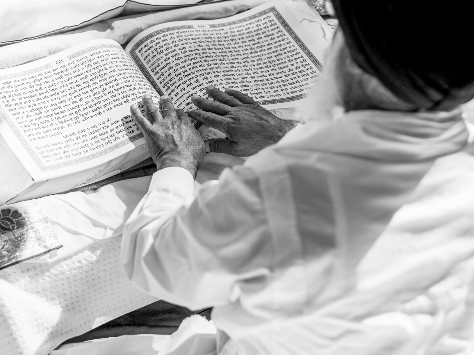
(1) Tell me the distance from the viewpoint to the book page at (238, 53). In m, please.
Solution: 1.62
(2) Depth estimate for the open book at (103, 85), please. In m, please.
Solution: 1.43
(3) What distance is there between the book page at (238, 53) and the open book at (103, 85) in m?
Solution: 0.31
